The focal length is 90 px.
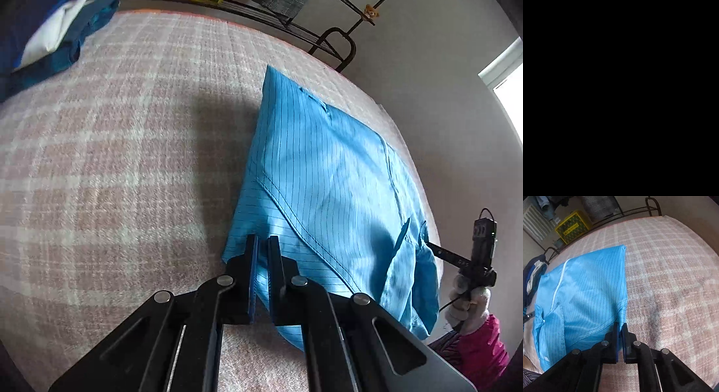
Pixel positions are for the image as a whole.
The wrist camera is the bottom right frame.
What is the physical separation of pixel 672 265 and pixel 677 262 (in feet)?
0.056

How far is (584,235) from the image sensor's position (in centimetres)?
80.2

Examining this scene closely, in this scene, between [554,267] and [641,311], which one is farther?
[554,267]

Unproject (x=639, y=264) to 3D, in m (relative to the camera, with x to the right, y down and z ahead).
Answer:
(0.039, -0.065, 0.192)

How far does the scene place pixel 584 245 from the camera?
0.353 metres

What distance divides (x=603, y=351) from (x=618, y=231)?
385 mm

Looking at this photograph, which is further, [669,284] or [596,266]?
[596,266]

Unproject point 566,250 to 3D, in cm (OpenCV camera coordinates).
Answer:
(-32.7, -27.4, 44.6)

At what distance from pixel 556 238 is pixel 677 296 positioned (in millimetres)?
1368

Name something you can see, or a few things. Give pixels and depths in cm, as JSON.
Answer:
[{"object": "zip", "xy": [558, 286], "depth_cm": 18.6}, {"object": "shirt", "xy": [587, 294], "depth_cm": 15.4}]

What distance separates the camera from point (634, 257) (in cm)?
20.5

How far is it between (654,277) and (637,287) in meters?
0.038

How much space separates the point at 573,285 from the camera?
0.565 feet

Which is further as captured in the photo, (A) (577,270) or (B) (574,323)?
(A) (577,270)

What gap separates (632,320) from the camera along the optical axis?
0.145 meters

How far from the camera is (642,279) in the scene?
17.2 centimetres

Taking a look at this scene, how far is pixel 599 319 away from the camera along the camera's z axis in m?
0.130

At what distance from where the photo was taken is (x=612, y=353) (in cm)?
6.3
